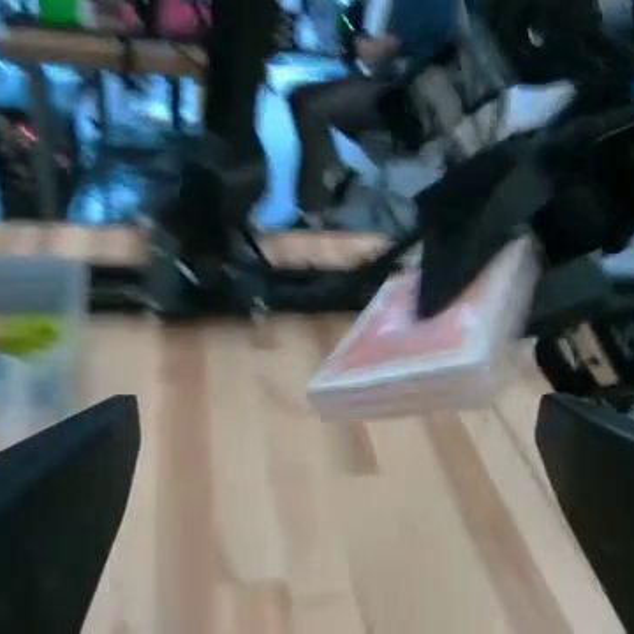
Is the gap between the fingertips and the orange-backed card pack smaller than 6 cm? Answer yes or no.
no
